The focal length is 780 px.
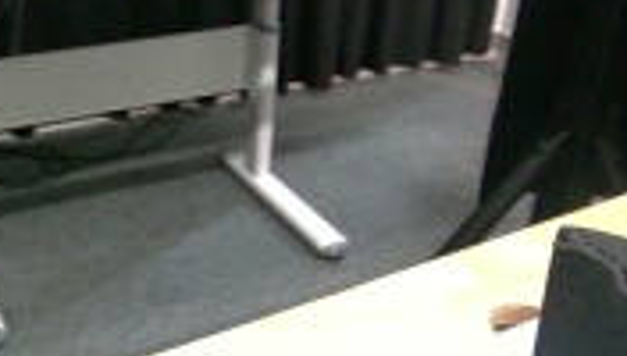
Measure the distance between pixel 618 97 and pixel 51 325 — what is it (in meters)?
1.11

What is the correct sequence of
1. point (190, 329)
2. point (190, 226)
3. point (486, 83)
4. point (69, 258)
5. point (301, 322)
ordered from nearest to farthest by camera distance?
point (301, 322), point (190, 329), point (69, 258), point (190, 226), point (486, 83)

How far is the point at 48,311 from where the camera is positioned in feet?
4.58

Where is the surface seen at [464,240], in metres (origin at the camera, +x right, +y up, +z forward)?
(0.282, -0.123, 1.546)

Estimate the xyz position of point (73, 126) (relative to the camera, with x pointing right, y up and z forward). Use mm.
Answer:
(-686, 148, 2146)

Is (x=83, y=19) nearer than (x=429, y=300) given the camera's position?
No

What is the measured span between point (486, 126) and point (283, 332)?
1954 millimetres

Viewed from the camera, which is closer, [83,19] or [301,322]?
[301,322]

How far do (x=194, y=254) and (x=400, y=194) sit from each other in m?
0.56

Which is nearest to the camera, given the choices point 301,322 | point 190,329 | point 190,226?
point 301,322

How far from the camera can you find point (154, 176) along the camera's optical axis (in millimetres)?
1913

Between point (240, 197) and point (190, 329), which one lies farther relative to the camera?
point (240, 197)

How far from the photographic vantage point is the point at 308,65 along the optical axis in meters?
2.45

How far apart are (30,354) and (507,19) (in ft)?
7.02

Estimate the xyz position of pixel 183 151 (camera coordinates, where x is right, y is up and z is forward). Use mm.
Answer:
(-353, 70, 2063)

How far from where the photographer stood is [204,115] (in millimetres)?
2279

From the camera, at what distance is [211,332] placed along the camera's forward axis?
1.38 meters

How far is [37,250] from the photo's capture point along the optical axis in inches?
61.94

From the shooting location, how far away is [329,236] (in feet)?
5.38

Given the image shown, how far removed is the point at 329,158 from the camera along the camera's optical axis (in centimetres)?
207.2

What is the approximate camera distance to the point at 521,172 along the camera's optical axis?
1.56m

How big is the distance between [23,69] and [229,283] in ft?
1.99

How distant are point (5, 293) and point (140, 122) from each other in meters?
0.87
